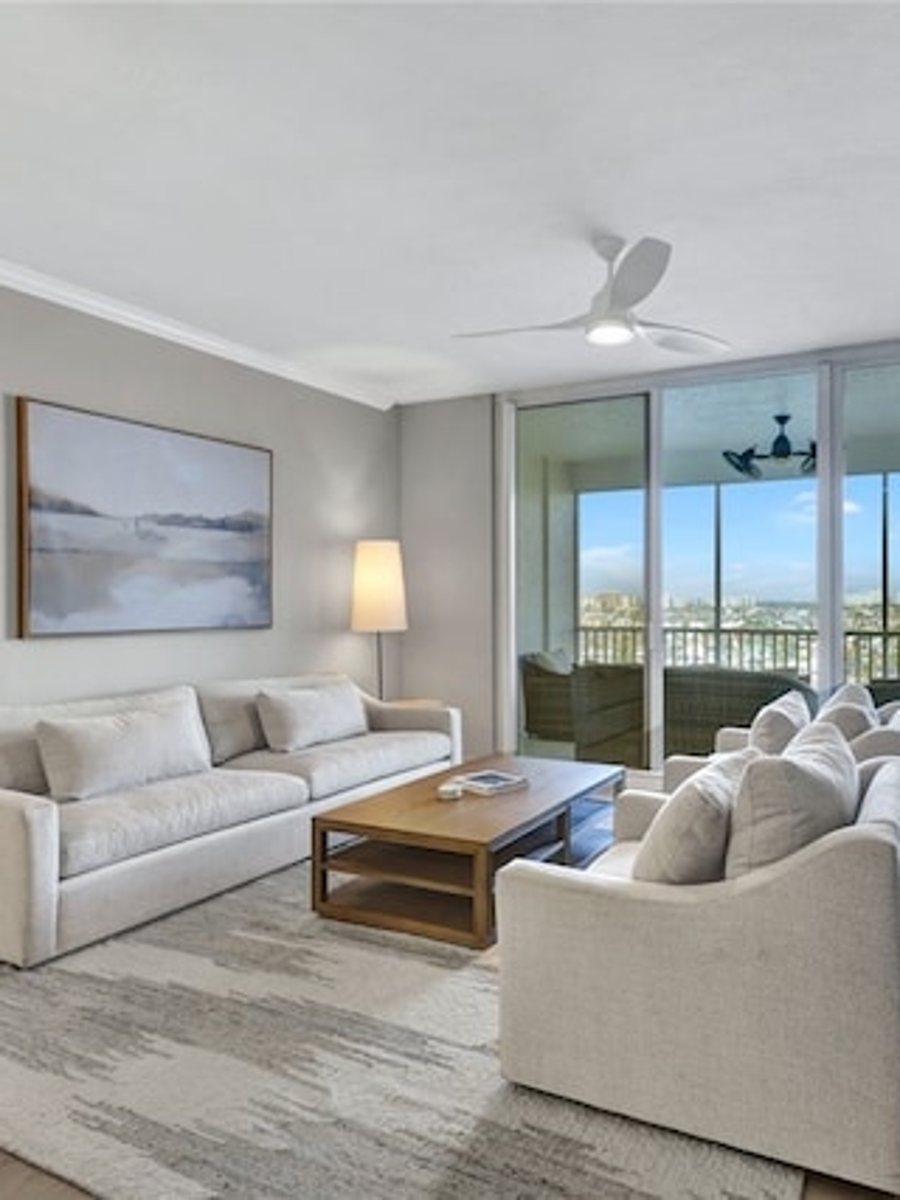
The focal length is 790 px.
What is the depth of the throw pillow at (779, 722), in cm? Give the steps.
Edge pixels: (748, 748), (803, 694)
True size ≈ 24.6 cm
Size in the image = sqrt((803 - 748)^2 + (748 - 694)^2) = 77 px
Depth = focal length * true size / size in the image = 790 * 24.6 / 77 = 252.4 cm
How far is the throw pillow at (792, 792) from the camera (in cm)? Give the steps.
Edge pixels: (727, 847), (860, 777)
True size ≈ 33.2 cm
Size in the image = sqrt((860 - 727)^2 + (847 - 777)^2) = 150 px
Depth = focal length * true size / size in the image = 790 * 33.2 / 150 = 174.9 cm
